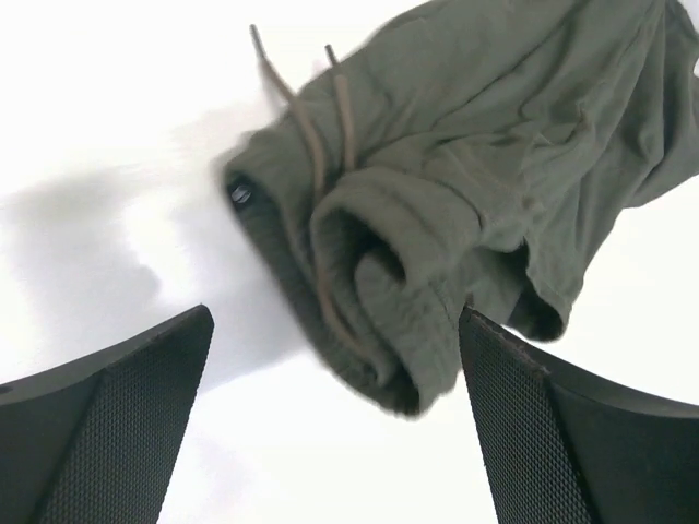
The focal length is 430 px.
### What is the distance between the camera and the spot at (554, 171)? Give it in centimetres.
24.9 cm

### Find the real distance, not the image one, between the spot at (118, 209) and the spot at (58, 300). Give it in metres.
0.049 m

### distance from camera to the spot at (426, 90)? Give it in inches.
10.4 in

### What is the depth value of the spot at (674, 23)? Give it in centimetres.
40.8 cm

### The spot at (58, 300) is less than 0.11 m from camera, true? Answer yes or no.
no

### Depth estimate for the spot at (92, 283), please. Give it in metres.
0.197 m

